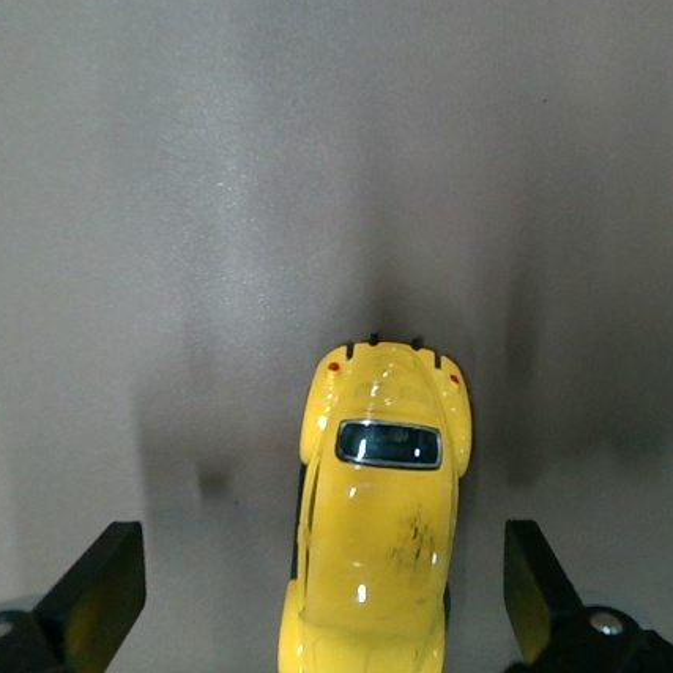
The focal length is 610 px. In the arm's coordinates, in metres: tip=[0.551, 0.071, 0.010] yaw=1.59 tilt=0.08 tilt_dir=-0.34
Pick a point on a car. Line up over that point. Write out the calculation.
Car: pixel (385, 435)
Going straight down, the gripper lands at: (325, 532)
Offset right in the image ≈ 0.017 m
Offset up in the image ≈ 0.033 m
Image right, in the arm's axes = (cos(yaw), sin(yaw)) = (cos(1.59), sin(1.59)) = (-0.019, 1.000)
Image up, in the arm's axes = (-sin(yaw), cos(yaw)) = (-1.000, -0.019)
Move = offset right · image right + offset up · image up = 0.017 · (-0.019, 1.000) + 0.033 · (-1.000, -0.019) = (-0.033, 0.016) m
New position = tip + move = (0.551, 0.071) + (-0.033, 0.016) = (0.518, 0.087) m
Distance to move = √((-0.033)² + 0.016²) = 0.037 m
Lined up before moving (within 0.02 m)? 0.037 ≥ 0.02, so no
